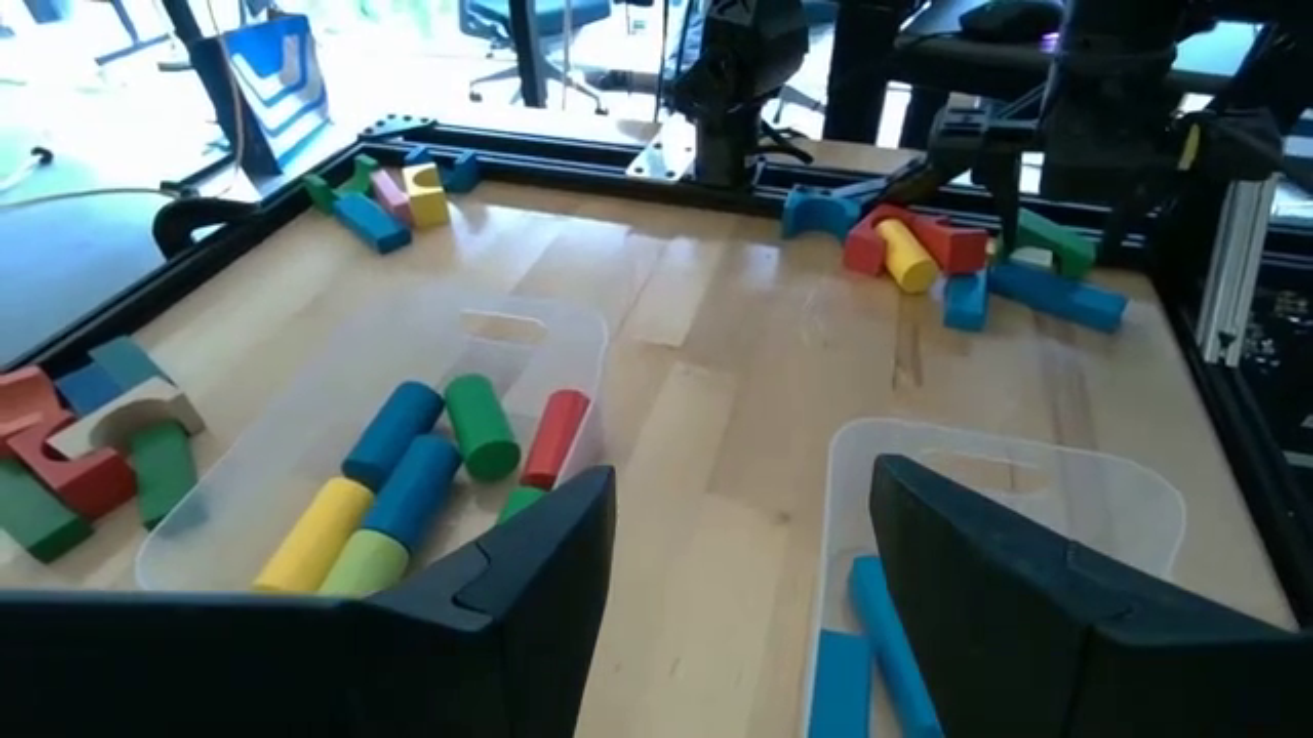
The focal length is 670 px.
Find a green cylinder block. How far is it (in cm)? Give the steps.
Location: (485, 439)
Opposite edges: (456, 437), (505, 417)
Span in the image = √((505 − 456)² + (437 − 417)²) = 53 px
Physical span ≈ 2.8 cm
Depth = focal length × physical span ÷ span in the image = 670 × 2.8 ÷ 53 = 35.4 cm
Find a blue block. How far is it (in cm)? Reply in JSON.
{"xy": [1055, 296], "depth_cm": 47.3}
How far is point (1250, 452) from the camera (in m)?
0.37
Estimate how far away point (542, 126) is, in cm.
70.9
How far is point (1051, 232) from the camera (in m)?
0.49
